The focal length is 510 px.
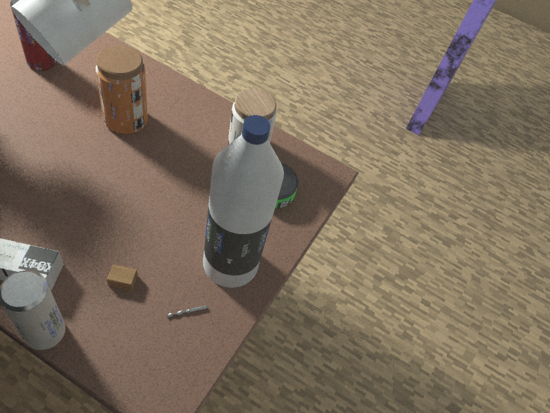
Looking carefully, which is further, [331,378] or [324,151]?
[324,151]

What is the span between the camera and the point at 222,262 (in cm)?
72.8

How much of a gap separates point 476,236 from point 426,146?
1.314ft

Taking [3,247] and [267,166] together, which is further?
[3,247]

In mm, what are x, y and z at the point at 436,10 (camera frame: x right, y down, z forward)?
(786, -953, 2483)

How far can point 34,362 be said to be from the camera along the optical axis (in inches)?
49.18

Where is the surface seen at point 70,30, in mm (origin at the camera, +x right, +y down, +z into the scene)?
(-226, -194, 563)

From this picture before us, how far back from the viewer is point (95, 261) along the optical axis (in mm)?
773

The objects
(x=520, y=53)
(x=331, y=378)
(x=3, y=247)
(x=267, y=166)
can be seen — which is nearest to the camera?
(x=267, y=166)

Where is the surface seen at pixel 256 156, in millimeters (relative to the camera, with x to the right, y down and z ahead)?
(-21, -56, 575)

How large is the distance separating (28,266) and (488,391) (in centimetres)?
123.1

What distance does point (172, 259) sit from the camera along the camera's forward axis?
79.7 centimetres

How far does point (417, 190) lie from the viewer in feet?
5.850

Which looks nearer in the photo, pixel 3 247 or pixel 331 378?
pixel 3 247

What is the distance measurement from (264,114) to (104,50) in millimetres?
282

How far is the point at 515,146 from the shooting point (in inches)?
78.80

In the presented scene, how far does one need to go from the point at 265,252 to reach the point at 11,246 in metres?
0.375

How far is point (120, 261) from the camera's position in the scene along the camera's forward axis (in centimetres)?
78.0

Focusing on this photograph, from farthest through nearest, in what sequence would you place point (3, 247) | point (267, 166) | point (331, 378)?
point (331, 378) > point (3, 247) > point (267, 166)

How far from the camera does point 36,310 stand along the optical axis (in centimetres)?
59.4

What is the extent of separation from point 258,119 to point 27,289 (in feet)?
1.093

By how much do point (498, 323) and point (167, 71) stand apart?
1.192m

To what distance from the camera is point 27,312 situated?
1.927 feet
